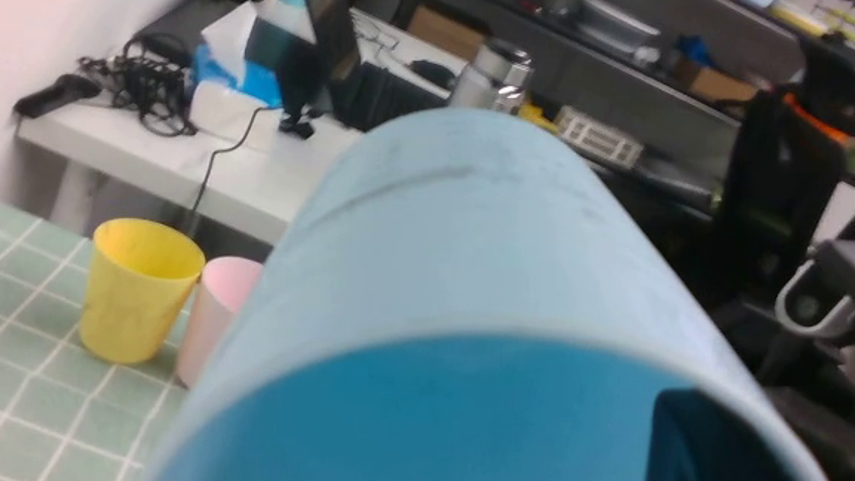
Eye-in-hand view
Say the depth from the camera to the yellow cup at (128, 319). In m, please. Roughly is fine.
Around 0.62 metres.

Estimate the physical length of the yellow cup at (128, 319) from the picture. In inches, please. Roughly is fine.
Around 4 inches.

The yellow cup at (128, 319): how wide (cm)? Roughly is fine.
Around 6 centimetres.

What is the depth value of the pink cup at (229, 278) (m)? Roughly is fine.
Around 0.66 metres.

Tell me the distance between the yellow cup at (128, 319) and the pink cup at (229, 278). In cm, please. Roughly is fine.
Around 8 centimetres.

